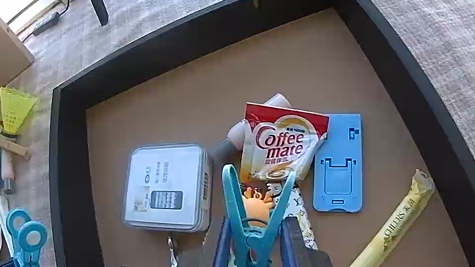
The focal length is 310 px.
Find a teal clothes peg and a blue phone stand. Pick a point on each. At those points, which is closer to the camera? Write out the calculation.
Teal clothes peg: pixel (252, 254), depth ~ 11.9 cm
Blue phone stand: pixel (338, 170), depth ~ 22.1 cm
Compare the depths: 11.9 < 22.1
Closer to the camera: teal clothes peg
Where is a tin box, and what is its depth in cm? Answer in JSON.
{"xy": [167, 187], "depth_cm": 22.6}
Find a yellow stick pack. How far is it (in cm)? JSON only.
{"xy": [397, 227], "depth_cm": 19.2}
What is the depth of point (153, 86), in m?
0.299
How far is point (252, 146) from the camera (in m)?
0.225
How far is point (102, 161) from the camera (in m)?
0.280
